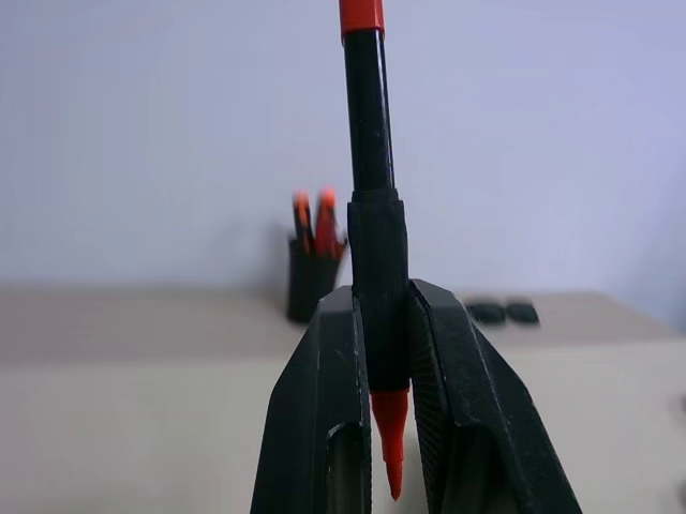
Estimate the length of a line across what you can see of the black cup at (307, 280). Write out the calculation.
Physical size ~ 5.9 cm
Edge pixels: (290, 280), (335, 282)
Size in the image = sqrt((335 - 290)**2 + (282 - 280)**2) = 45 px
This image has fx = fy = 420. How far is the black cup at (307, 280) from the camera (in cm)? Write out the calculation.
Distance from the camera = focal length * physical size / size in the image = 420 * 5.9 / 45 = 55.1 cm
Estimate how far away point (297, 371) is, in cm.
7.0
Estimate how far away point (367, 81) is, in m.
0.095
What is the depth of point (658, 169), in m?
0.815
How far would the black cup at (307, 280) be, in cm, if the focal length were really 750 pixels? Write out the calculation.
Distance from the camera = focal length * physical size / size in the image = 750 * 5.9 / 45 = 98.3 cm
